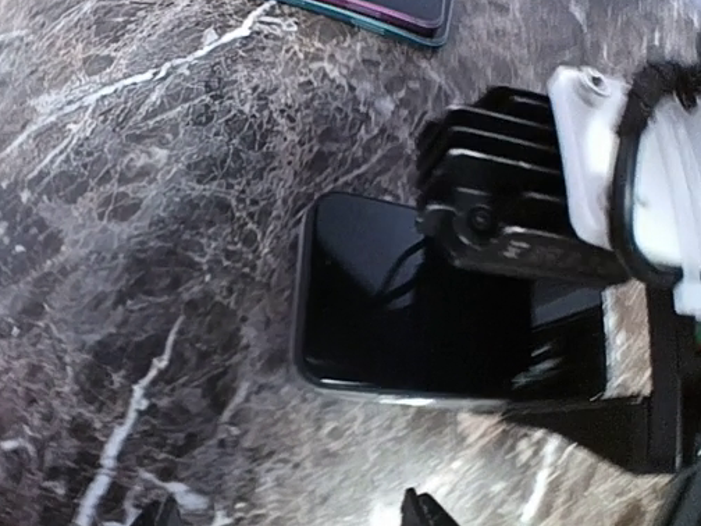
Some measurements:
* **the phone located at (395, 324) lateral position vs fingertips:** right by 0.037 meters
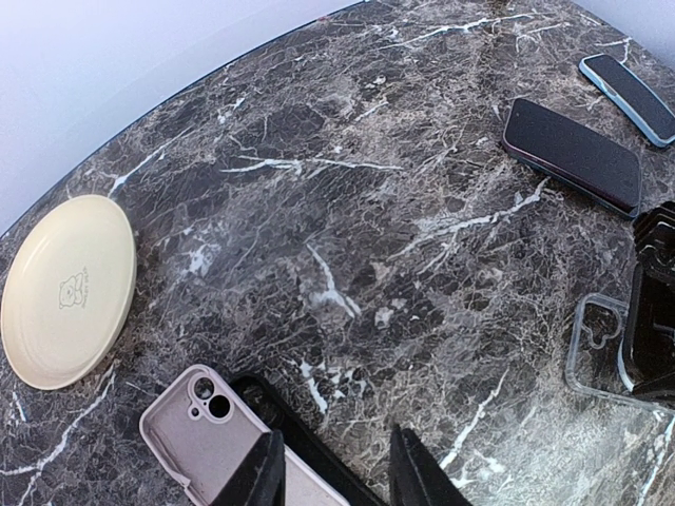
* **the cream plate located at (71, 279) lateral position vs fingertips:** left by 0.266 meters
